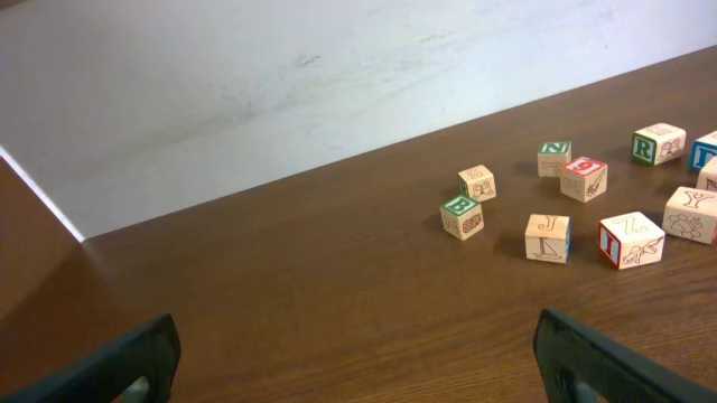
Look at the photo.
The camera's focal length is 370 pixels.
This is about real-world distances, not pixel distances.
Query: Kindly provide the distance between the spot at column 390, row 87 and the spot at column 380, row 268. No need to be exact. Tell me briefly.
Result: That's roughly 325 millimeters.
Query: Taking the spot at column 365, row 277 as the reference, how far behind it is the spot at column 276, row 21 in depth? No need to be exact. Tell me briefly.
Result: Roughly 155 millimeters farther from the camera.
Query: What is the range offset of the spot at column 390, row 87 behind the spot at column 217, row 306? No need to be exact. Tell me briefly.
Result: 182 millimeters behind.
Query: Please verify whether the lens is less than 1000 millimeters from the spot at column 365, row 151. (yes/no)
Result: yes
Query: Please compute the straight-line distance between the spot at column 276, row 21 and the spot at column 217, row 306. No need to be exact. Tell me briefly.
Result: I'd say 396 millimeters.
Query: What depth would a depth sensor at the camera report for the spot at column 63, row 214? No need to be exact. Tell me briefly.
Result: About 653 millimeters from the camera.
